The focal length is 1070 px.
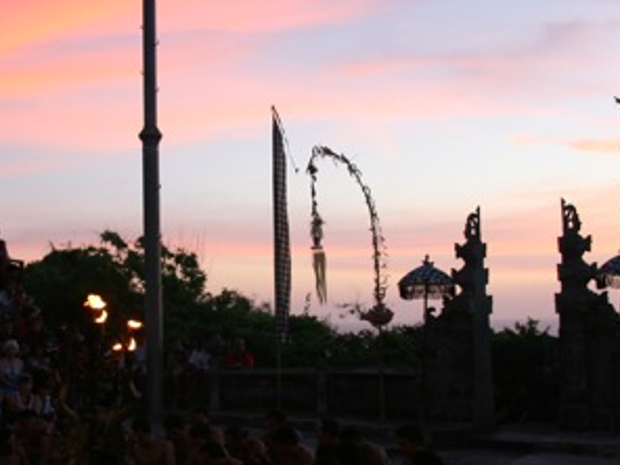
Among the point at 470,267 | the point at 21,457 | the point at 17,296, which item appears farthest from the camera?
the point at 17,296

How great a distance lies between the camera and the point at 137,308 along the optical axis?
129ft

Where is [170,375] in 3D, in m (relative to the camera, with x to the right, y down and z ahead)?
(-3.48, 3.59, 26.49)

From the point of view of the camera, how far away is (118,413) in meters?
14.9

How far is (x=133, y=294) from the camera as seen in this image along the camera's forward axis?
136 ft

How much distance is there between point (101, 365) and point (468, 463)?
21.6ft

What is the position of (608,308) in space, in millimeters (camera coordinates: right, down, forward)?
(5386, 1392, 19570)

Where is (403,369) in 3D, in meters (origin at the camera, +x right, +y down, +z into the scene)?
(2.01, 2.97, 23.12)

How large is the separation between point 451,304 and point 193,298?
19987mm

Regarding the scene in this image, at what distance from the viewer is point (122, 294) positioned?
133 ft

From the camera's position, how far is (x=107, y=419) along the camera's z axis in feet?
48.3

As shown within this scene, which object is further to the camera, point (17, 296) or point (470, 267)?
point (17, 296)

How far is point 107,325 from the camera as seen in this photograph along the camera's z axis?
16551mm

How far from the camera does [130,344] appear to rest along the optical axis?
1795 cm

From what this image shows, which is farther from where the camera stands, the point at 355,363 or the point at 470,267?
the point at 355,363

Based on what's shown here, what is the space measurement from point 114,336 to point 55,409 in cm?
161

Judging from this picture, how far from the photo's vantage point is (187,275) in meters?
41.1

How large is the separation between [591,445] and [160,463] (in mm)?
7549

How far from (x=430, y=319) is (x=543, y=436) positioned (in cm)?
359

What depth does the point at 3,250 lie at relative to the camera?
27.9m

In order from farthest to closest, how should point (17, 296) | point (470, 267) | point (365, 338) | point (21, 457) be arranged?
point (365, 338) → point (17, 296) → point (470, 267) → point (21, 457)

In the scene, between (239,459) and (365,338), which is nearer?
(239,459)

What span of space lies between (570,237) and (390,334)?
14.4m
